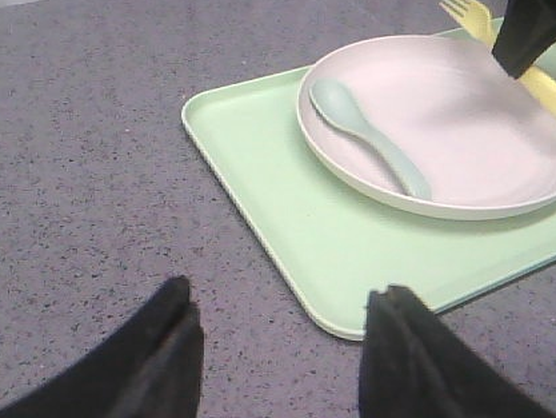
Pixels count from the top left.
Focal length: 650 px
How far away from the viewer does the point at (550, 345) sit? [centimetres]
It's roughly 37cm from the lens.
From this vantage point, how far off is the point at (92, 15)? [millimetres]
It's about 651mm away.
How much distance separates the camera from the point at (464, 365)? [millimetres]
Around 90mm.
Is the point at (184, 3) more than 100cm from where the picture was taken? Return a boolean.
false
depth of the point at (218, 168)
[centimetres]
Estimated at 46cm.
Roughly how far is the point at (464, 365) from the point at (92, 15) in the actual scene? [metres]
Around 0.64m.
